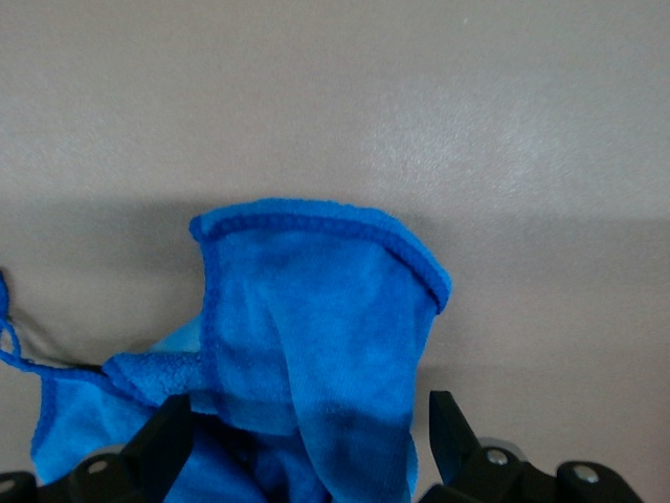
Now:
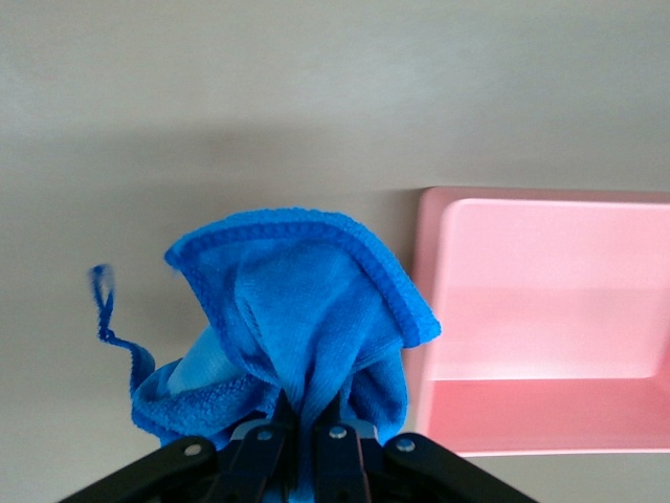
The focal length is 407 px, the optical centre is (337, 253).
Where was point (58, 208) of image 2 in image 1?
[9, 195]
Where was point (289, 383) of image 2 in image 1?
moved
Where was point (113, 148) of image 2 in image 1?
[158, 70]
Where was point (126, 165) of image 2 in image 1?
[178, 110]
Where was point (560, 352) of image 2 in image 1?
out of view
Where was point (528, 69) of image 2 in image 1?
out of view
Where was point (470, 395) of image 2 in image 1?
out of view
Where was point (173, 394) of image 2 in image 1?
moved
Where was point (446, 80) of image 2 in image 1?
out of view
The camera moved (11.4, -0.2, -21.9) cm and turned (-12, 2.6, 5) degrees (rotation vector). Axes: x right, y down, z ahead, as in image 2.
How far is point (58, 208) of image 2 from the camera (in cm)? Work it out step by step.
Match in image 1: (9, 195)
Lens distortion: small
Without the rotation = (9, 195) rotated by (12, -2.6, -5) degrees = (-48, 133)
Shift in x = -48 - 58 = -106 px
Pixels from centre = -48 - 337 = -385 px
Depth = (focal length * move right - pixels from centre * move ahead) / shift = (407 * 11.4 - (-385) * (-21.9)) / (-106) = (4639.8 - 8431.5) / (-106) = -3791.7 / (-106) = 35.8 cm
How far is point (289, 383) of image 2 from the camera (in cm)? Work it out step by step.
Match in image 1: it moved, so can't triangulate
Estimated depth ≈ 13.8 cm
